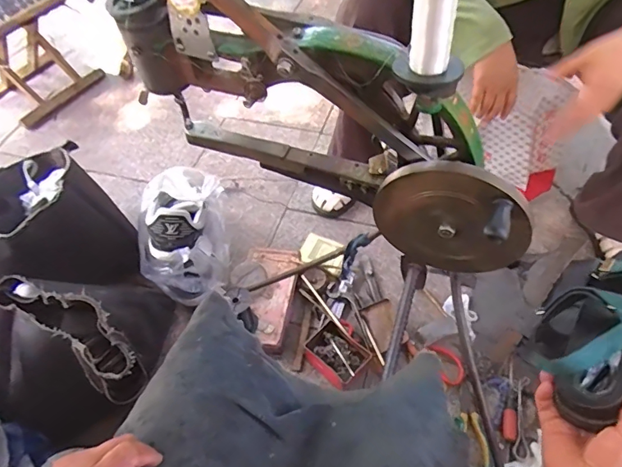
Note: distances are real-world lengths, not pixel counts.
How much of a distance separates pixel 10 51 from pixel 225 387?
5.871ft

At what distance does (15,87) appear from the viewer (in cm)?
193.0

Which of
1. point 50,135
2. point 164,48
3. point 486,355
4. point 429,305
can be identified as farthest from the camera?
point 50,135

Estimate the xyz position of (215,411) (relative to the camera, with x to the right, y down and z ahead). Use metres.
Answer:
(-0.087, 0.164, 0.406)

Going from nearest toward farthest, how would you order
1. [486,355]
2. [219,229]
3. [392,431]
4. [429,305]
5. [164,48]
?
[392,431]
[164,48]
[486,355]
[429,305]
[219,229]

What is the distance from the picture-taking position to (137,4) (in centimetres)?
46.5

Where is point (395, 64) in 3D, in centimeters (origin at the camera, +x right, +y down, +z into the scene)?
(6.9, -13.5, 37.4)

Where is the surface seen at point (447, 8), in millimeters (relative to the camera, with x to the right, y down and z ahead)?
(99, -160, 332)

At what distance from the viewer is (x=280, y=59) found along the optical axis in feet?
1.352

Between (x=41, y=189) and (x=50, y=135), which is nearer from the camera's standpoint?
(x=41, y=189)

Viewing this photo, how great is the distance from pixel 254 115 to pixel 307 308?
0.719m

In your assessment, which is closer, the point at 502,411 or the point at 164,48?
the point at 164,48

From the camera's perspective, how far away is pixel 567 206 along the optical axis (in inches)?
40.58

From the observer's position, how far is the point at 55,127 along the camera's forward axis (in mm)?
1565

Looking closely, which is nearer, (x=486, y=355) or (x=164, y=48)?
(x=164, y=48)

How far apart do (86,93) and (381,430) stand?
1.673 m

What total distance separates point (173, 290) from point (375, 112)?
2.168 ft

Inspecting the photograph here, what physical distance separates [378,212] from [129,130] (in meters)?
1.201

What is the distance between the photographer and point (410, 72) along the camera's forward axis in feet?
1.213

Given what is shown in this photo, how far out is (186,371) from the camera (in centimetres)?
43.3

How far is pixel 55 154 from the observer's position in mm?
1116

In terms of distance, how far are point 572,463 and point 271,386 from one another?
0.286 m

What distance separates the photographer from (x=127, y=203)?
4.148 ft
